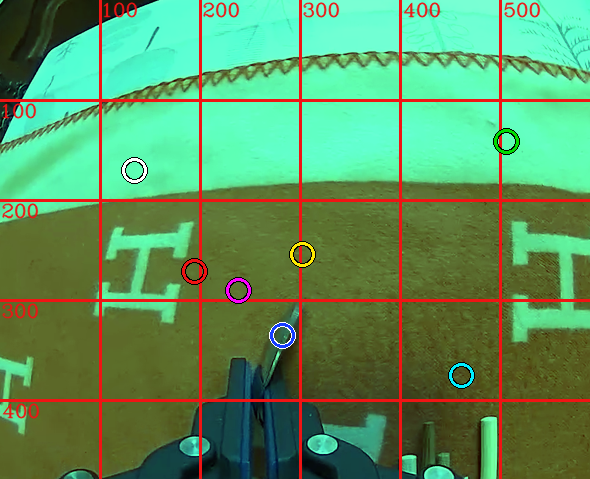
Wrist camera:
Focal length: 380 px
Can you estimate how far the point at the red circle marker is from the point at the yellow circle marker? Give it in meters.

0.054

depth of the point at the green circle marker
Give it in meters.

0.164

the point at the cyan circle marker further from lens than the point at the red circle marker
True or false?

False.

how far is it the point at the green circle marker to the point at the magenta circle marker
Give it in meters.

0.154

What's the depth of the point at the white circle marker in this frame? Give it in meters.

0.216

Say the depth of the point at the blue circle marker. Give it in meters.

0.149

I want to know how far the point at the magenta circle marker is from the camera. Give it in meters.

0.169

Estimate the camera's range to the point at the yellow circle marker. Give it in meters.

0.167

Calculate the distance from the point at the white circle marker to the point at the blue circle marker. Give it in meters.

0.143

